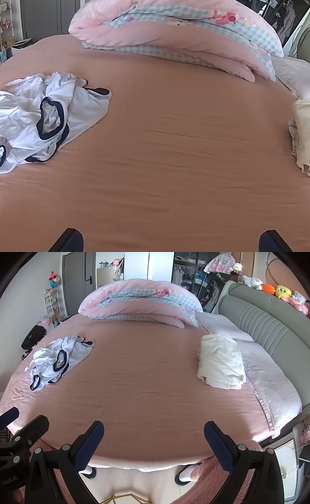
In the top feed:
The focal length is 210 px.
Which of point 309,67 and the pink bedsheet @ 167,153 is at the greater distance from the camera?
Point 309,67
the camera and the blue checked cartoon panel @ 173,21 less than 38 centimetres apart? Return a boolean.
False
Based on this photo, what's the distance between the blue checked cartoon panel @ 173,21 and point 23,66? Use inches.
About 27.3 inches
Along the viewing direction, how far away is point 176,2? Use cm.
About 78.6 centimetres
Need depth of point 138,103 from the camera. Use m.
About 0.590 metres
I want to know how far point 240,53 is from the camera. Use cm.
About 81.5 centimetres
